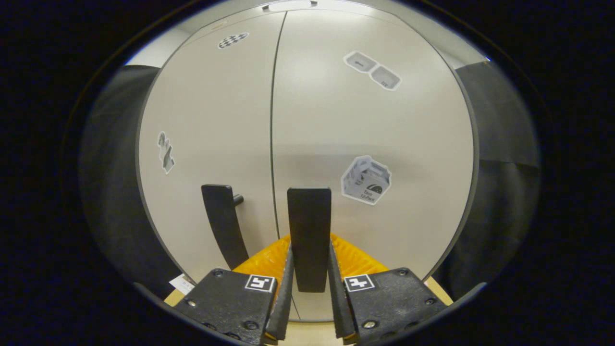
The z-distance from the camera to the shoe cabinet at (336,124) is 12.4 centimetres.
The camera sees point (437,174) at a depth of 12.3 centimetres.
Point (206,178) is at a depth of 13.7 centimetres.
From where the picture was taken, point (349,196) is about 13.3 centimetres away.
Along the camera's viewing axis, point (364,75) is 11.3 centimetres out.
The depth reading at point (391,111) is 11.8 centimetres.
